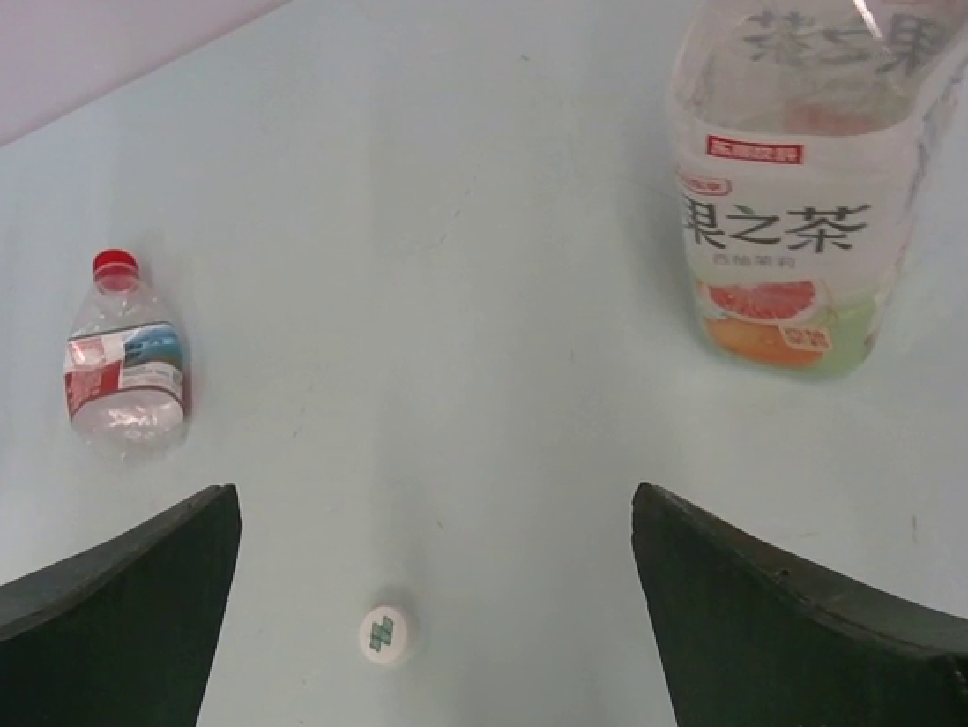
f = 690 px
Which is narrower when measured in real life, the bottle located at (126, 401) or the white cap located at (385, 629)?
white cap
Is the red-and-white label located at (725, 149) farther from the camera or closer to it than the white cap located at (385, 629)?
closer
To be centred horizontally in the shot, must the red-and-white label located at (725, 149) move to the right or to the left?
left
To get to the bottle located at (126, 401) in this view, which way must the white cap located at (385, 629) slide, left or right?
left
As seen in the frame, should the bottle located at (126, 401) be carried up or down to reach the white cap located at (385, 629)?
down
